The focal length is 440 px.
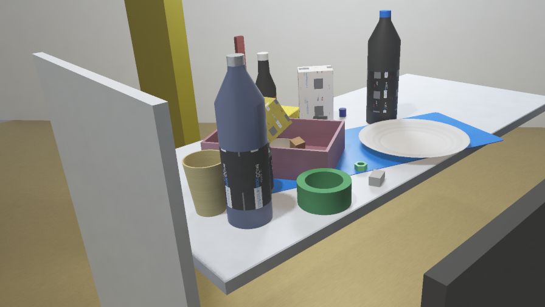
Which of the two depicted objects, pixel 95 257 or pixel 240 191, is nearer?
pixel 240 191

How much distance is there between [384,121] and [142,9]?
1360 mm

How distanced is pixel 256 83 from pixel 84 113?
0.531 meters

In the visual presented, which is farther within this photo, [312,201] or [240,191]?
[312,201]

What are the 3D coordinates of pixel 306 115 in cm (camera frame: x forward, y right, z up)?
(127.9, 9.8, 11.0)

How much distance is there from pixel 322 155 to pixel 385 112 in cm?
39.4

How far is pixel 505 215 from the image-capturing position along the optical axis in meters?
0.421

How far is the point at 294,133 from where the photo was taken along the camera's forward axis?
3.782 feet

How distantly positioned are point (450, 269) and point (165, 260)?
428 millimetres

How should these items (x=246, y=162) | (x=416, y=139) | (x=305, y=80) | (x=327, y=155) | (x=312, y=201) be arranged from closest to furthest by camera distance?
(x=246, y=162) < (x=312, y=201) < (x=327, y=155) < (x=416, y=139) < (x=305, y=80)

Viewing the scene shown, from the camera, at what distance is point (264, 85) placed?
117.5 cm

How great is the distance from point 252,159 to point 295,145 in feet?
0.909

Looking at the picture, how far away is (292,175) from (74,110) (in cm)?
45.9

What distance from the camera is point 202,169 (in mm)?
809

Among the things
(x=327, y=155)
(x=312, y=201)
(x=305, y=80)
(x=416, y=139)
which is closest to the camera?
(x=312, y=201)

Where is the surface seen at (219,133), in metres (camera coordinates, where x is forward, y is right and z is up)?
(0.764, -0.092, 0.035)

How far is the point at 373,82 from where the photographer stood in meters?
1.228

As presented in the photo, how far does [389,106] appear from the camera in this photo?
1.241 m

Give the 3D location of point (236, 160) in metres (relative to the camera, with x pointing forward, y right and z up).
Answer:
(0.762, -0.062, -0.012)

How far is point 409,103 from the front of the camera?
1.447m

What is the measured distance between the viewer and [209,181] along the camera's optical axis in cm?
82.5

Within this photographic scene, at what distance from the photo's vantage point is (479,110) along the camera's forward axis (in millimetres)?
1339

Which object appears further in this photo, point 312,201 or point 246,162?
point 312,201
